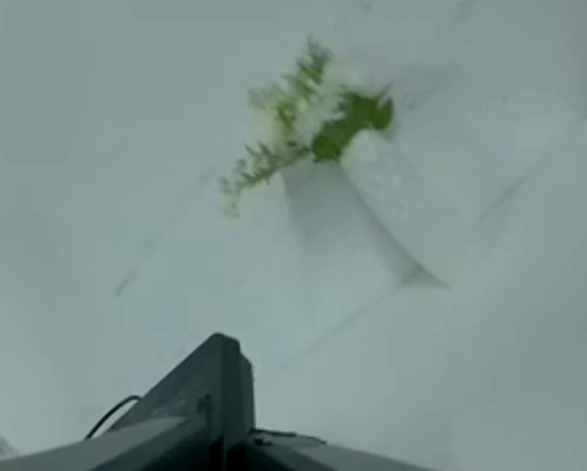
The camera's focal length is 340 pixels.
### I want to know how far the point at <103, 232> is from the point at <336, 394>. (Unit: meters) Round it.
That's roughly 0.47 meters.

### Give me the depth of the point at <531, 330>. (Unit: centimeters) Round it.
About 28 centimeters from the camera.

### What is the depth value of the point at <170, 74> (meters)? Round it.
Roughly 0.46 meters from the viewpoint.

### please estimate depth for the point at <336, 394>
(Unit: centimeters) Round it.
Somewhere near 42 centimeters.

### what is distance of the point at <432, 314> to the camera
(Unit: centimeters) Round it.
It's about 40 centimeters away.

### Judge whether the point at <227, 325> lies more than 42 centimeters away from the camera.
yep

